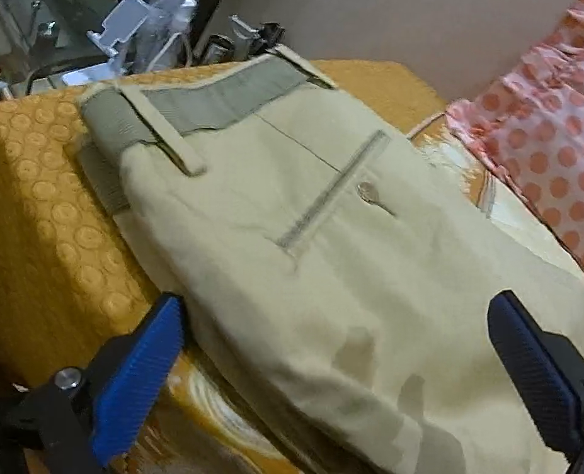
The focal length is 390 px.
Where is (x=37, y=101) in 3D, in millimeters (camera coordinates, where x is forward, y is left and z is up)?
(142, 119, 57)

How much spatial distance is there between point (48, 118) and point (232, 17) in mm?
642

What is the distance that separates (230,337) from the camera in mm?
110

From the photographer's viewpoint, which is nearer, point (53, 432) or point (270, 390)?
point (53, 432)

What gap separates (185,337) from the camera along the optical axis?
0.12 m

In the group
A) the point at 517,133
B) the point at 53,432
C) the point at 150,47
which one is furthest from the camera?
the point at 150,47

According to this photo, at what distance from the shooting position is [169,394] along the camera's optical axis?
4.35 inches

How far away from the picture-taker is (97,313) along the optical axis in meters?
0.11

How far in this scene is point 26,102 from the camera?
13.8 cm

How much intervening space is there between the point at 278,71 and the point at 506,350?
21.1 centimetres

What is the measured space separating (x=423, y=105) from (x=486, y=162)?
4.40 inches

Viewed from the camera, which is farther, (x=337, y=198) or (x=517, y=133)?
(x=517, y=133)

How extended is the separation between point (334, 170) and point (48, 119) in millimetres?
142

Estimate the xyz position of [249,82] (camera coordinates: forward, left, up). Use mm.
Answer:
(216, 27, 90)

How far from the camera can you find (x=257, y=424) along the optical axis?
0.380 feet

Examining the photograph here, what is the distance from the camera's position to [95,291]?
0.12 metres

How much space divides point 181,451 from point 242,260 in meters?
0.07

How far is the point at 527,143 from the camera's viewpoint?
43.2 centimetres

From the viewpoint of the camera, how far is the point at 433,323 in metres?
0.16

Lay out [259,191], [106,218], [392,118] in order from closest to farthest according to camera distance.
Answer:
1. [106,218]
2. [259,191]
3. [392,118]

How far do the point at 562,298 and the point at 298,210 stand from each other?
0.23 metres

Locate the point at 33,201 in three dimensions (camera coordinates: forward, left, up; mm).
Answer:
(119, 96, 10)

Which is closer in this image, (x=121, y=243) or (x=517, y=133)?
(x=121, y=243)
